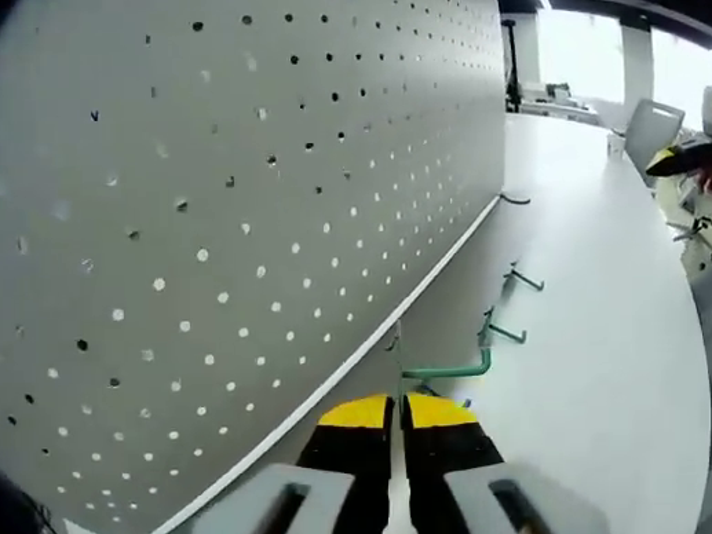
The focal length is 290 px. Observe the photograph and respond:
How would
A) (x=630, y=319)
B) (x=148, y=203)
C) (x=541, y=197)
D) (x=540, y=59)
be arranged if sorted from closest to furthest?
(x=148, y=203)
(x=630, y=319)
(x=541, y=197)
(x=540, y=59)

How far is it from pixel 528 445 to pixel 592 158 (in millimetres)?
898

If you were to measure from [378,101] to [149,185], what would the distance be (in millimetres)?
155

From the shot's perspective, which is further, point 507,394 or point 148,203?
point 507,394

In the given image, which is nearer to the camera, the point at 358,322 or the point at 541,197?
the point at 358,322

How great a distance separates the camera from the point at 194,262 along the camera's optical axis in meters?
0.122

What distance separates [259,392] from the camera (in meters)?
0.174

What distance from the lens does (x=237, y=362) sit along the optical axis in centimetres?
15.6

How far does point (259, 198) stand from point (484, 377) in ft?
0.685

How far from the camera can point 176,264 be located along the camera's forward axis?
116mm

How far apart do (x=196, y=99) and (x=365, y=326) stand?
21.1 cm

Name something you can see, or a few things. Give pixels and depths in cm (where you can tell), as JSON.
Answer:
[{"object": "hook", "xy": [449, 372]}, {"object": "perforated mounting plate", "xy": [223, 171], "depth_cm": 12.1}, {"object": "table", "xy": [609, 336], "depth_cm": 19.7}]

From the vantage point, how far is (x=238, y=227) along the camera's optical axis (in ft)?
0.447

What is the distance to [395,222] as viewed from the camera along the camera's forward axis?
0.240 metres

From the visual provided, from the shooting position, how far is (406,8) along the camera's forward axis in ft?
0.535

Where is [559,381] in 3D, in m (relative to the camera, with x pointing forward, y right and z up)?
(0.183, 0.164, -0.098)

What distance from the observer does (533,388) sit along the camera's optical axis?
0.187 m

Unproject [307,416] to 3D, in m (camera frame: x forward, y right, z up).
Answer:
(0.211, -0.042, -0.120)
